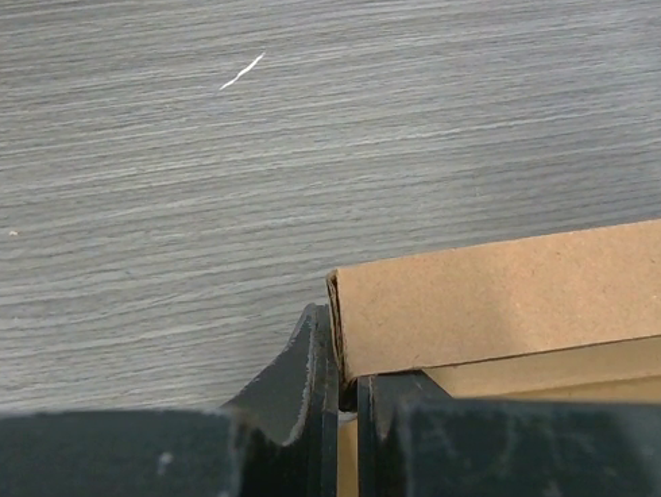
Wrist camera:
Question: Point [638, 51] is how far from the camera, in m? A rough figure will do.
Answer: 0.22 m

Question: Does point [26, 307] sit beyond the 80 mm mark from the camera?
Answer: Yes

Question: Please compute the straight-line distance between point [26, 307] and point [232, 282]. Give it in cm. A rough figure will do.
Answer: 8 cm

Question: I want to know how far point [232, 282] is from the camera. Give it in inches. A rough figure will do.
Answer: 8 in

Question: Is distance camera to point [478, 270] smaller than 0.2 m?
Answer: Yes

